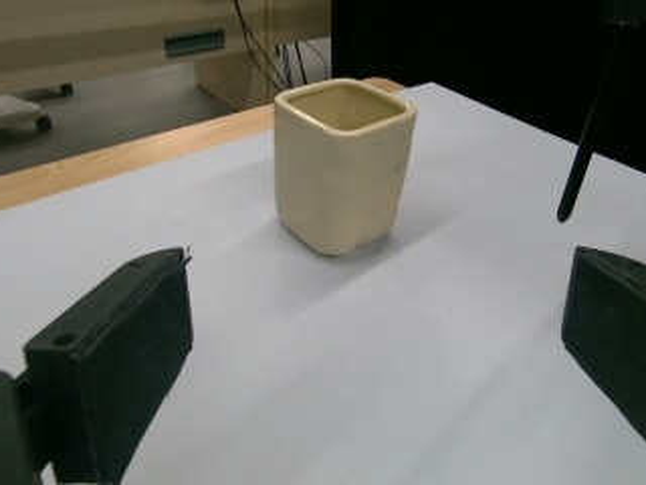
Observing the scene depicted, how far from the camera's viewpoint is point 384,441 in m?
0.234

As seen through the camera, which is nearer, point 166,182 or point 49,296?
point 49,296

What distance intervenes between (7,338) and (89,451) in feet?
0.870

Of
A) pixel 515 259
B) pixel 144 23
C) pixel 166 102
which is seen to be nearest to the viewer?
pixel 515 259

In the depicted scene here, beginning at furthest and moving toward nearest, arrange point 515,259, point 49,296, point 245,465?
point 515,259
point 49,296
point 245,465

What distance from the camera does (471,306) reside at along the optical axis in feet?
1.024

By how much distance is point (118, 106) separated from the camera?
1922 mm

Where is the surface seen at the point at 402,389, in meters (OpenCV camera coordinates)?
(0.047, 0.087, 0.258)

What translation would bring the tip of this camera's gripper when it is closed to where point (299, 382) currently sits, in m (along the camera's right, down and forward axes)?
(-0.025, 0.075, 0.145)

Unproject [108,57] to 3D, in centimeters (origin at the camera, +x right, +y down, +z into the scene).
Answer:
(-65.6, -56.4, 134.2)

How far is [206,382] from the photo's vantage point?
25.5 cm

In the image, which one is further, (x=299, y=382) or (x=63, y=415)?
(x=299, y=382)

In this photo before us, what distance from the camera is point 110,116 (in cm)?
184.1

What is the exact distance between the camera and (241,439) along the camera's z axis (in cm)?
23.1

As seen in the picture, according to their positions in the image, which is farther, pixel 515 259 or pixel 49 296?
pixel 515 259

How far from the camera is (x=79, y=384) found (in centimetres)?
6.0

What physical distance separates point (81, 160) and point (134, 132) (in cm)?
142.7

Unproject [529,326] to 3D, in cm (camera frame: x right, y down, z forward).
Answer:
(14.4, 5.8, 30.1)

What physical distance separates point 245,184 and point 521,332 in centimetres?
26.6

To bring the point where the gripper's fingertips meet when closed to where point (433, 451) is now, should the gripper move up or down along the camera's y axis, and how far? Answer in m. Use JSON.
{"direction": "down", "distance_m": 0.104}

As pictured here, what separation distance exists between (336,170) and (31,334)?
0.217 m

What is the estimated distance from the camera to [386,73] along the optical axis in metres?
1.408

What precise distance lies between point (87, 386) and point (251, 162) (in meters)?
0.400

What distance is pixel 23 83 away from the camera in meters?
1.240

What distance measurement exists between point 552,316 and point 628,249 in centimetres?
12.7

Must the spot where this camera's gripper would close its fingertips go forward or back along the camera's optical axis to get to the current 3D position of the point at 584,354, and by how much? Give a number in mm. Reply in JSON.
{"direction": "back", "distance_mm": 24}

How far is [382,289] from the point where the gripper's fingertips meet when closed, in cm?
21.1
